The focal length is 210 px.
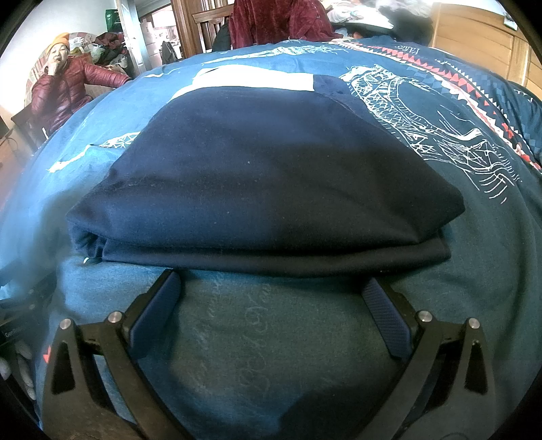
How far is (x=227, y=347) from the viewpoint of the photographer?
0.076m

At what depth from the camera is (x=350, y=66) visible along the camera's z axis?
29.5 centimetres

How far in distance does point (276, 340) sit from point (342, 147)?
118 mm

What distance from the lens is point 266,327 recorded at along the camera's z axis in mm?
82

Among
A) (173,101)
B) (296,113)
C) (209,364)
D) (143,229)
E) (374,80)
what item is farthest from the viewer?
(374,80)

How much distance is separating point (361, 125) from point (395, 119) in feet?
0.315

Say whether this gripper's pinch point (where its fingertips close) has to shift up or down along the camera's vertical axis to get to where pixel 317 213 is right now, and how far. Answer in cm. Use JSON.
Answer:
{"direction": "up", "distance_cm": 3.7}

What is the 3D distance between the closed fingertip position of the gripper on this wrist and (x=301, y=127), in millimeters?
104

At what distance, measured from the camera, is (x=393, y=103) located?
0.680 feet

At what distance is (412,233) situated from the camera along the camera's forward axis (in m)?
0.089

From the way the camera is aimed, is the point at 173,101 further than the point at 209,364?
Yes

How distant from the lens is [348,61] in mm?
336

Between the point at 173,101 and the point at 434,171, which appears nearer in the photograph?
the point at 434,171

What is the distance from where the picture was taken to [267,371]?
6.9 cm

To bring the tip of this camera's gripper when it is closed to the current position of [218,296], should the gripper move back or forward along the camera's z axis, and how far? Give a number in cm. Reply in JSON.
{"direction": "back", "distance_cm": 3.9}

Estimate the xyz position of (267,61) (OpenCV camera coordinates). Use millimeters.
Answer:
(-3, -365, 395)

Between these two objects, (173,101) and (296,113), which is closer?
(296,113)

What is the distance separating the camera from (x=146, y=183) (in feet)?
0.347

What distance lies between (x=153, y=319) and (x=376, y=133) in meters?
0.171

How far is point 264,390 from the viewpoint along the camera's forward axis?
0.208 ft

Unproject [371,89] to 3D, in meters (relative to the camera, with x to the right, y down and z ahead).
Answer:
(0.149, -0.185, 0.236)

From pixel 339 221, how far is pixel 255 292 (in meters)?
0.050

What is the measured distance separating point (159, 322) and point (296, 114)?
16.9 centimetres

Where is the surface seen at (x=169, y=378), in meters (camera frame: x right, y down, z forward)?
(-0.045, 0.074, 0.065)

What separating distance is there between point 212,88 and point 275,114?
100mm

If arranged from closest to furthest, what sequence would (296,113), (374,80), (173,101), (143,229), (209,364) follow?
(209,364) < (143,229) < (296,113) < (173,101) < (374,80)

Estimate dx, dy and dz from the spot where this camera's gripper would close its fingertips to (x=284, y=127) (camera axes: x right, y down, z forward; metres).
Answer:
(0.010, -0.100, 0.012)
